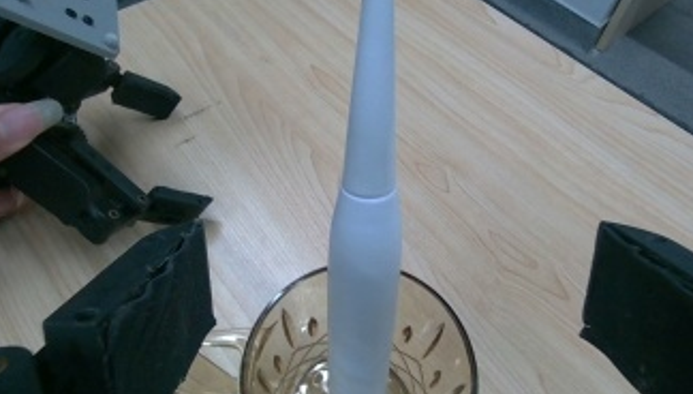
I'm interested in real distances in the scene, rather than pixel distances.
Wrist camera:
Q1. Between the spot at pixel (x=37, y=193) and the spot at pixel (x=289, y=234), what's the distance? Round it. Reply in plain English.
A1. In the real scene, the spot at pixel (x=37, y=193) and the spot at pixel (x=289, y=234) are separated by 0.13 metres, point to point.

Q2. What's the camera's distance to the spot at pixel (x=358, y=360)? Round it. Reply in plain English.
A2. As far as I can tell, the spot at pixel (x=358, y=360) is 0.16 metres from the camera.

Q3. Please tell me whether the spot at pixel (x=37, y=193) or the spot at pixel (x=262, y=290) is farther from the camera. Reply in plain English.
A3. Looking at the spot at pixel (x=37, y=193) and the spot at pixel (x=262, y=290), the one further back is the spot at pixel (x=262, y=290).

Q4. What's the distance to the spot at pixel (x=48, y=305) from the camera position? Round it. Reply in plain English.
A4. The spot at pixel (x=48, y=305) appears at a camera distance of 0.26 metres.

